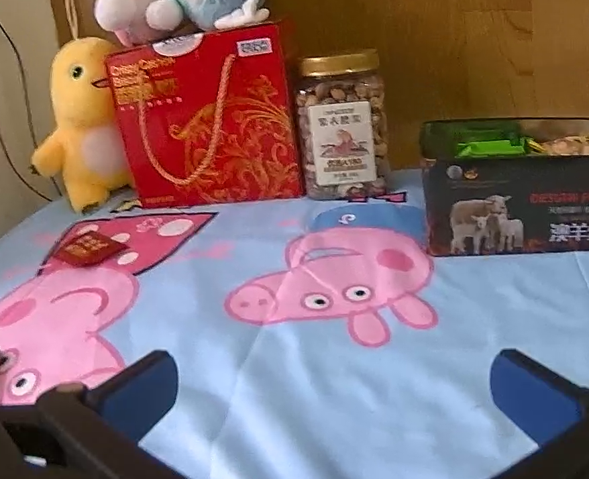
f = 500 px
Question: Give me the direct distance from the pig-print cloth seen at (x=328, y=334) to the yellow duck toy seen at (x=80, y=127).
Answer: about 425 millimetres

Question: Give me the direct distance from the small red snack packet seen at (x=84, y=247) to the red gift box seen at (x=208, y=119).
Answer: about 192 millimetres

Question: Give me the direct distance from the nut jar seen at (x=342, y=127) to the black open box seen at (x=540, y=206).
Answer: about 221 millimetres

Question: Give me the direct distance from point (x=79, y=436) to point (x=455, y=296).
Answer: about 308 millimetres

Question: Give me the direct distance from point (x=125, y=174) to point (x=159, y=164).
Answer: about 81 millimetres

Question: Give me the direct distance from point (x=457, y=74) to point (x=384, y=414).
Answer: about 462 millimetres

